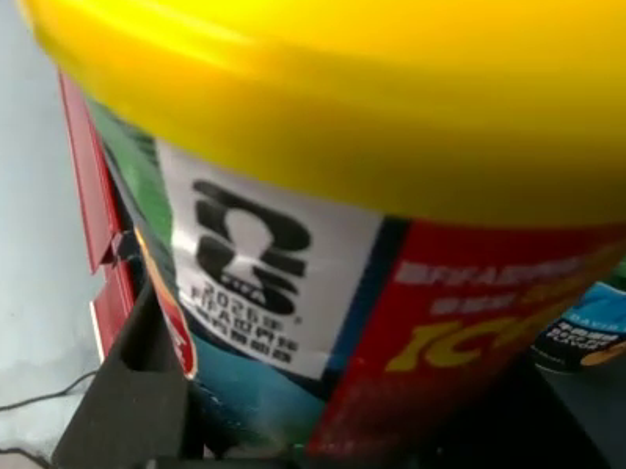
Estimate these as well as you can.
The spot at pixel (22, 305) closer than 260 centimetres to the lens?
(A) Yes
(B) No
(A)
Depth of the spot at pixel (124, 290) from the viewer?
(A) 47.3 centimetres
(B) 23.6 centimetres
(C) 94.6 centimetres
(B)
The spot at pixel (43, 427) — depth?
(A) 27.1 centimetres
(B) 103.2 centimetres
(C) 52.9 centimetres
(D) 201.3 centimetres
(B)
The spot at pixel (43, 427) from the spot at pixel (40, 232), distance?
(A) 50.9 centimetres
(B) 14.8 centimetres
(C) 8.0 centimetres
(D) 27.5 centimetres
(A)
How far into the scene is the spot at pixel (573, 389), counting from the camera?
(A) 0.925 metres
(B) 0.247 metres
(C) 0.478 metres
(B)
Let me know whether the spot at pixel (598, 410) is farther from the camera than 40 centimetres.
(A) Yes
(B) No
(B)
